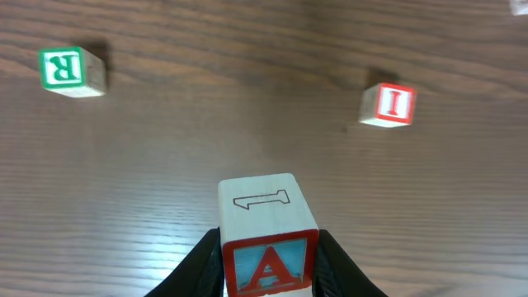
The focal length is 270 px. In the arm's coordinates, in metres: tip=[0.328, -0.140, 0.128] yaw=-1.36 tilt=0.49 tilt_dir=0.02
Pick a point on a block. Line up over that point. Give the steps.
Block: pixel (268, 226)
Going straight down, the gripper lands at: (263, 243)
Error right in the picture: about 0.000 m
Error up in the picture: about 0.010 m
Picture right, in the arm's axes = (cos(yaw), sin(yaw)) = (cos(-1.36), sin(-1.36)) = (0.209, -0.978)
Picture up, in the arm's axes = (-sin(yaw), cos(yaw)) = (0.978, 0.209)
Move = error right * picture right + error up * picture up = 0.000 * (0.209, -0.978) + 0.010 * (0.978, 0.209) = (0.010, 0.002) m
Target = tip + move = (0.328, -0.140) + (0.010, 0.002) = (0.338, -0.138) m
Distance to move = sqrt(0.010^2 + 0.002^2) = 0.010 m
Lined up before the move (within 0.02 m)? 0.010 < 0.02, so yes
